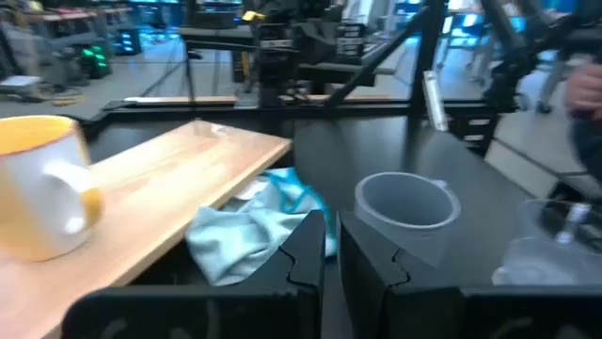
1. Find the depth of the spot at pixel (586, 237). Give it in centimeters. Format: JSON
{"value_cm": 27.4}
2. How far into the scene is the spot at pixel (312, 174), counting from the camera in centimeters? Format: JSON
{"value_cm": 48.4}
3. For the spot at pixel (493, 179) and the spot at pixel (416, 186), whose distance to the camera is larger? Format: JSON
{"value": "spot at pixel (493, 179)"}
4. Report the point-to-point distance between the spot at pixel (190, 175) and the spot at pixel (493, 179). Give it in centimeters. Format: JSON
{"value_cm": 46.1}
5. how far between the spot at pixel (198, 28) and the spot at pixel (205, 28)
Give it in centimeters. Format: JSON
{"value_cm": 2.8}
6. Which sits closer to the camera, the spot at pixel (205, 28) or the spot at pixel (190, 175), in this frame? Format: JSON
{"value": "spot at pixel (190, 175)"}
